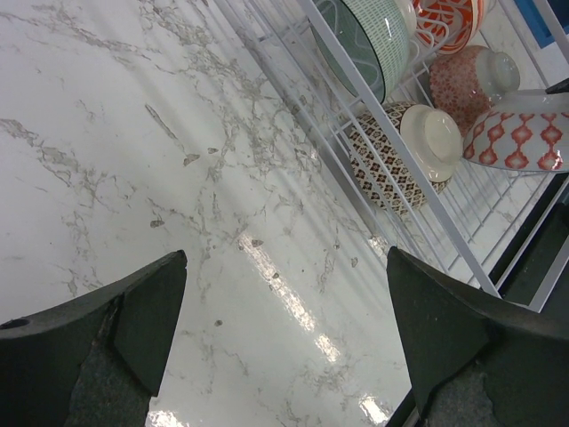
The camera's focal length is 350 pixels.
[request] I need to know: is the red-speckled bowl located at (462, 84) nearer the camera than the point at (195, 63) is?
[reply] no
[request] Is it the orange-red-and-white diamond-patterned bowl located at (524, 138) or the pale green bowl located at (373, 36) that's closer to the camera?
[reply] the pale green bowl
[request] Of the point at (519, 176) and the point at (133, 145), which sits deeper in the scene?
[reply] the point at (519, 176)
